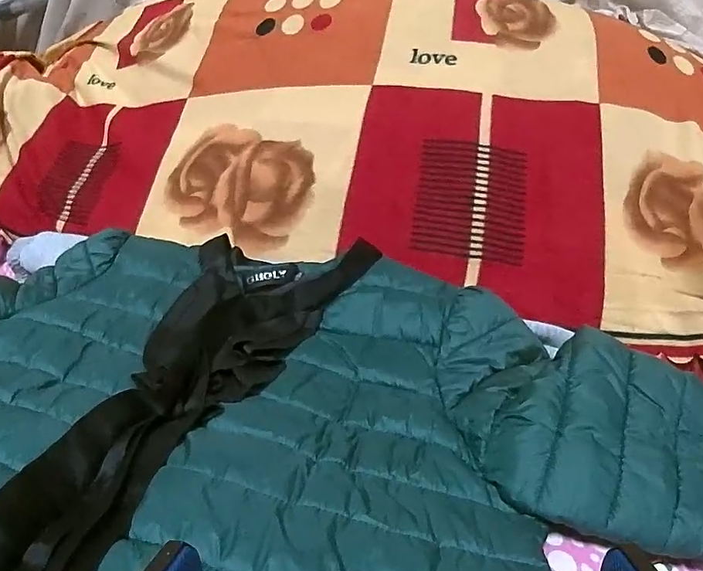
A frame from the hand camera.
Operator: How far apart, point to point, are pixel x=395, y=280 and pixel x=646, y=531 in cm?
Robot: ~28.2 cm
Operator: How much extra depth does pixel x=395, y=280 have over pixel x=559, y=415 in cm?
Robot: ~15.0 cm
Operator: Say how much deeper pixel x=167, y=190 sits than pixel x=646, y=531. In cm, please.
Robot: ~37.1 cm
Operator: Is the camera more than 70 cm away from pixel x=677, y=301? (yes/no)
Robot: no
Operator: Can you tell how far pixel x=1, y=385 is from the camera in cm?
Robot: ~25.3 cm
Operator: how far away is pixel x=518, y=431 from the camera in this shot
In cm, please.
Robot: ~26.3 cm
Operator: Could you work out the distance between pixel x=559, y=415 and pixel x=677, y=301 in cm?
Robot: ~24.6 cm
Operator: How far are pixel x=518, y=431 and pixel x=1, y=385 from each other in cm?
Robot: ~33.9 cm
